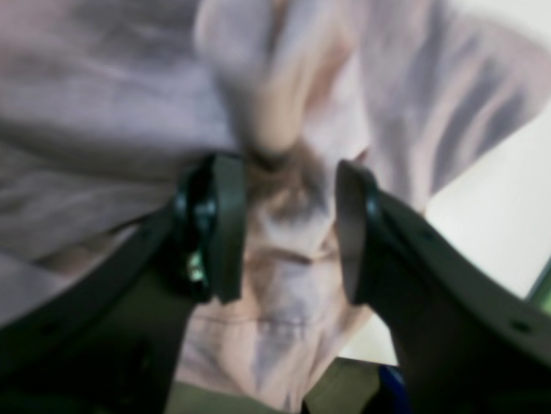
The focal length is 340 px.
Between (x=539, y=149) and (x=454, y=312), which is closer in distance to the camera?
(x=454, y=312)

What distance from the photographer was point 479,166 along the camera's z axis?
7.05 inches

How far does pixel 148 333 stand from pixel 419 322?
0.193 ft

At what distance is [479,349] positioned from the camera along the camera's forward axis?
2.19 inches

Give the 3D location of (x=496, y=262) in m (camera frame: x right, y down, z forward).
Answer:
(0.139, 0.035, 0.207)

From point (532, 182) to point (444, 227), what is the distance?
6.6 centimetres

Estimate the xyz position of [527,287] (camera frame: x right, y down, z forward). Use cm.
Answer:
(17.3, 5.5, 22.5)

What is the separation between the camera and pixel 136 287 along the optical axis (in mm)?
69

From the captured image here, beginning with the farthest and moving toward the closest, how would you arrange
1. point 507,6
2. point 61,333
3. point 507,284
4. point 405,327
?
point 507,284 > point 507,6 > point 405,327 > point 61,333

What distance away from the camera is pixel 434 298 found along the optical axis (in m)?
0.065

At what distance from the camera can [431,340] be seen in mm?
69

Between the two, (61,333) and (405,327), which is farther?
(405,327)

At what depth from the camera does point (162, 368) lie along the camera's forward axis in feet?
0.274

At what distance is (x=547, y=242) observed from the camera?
0.217 m

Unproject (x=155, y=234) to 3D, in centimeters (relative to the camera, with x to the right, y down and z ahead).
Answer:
(-2.9, 0.7, 8.4)

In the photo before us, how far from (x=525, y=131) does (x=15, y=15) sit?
0.224 m

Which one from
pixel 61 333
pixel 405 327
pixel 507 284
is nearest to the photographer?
pixel 61 333

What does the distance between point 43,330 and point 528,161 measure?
0.231 meters

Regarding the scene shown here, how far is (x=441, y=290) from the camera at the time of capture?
62 mm

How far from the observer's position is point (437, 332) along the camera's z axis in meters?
0.066

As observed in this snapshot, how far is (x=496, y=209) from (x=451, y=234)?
3.4 centimetres

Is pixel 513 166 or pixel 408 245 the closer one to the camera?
pixel 408 245
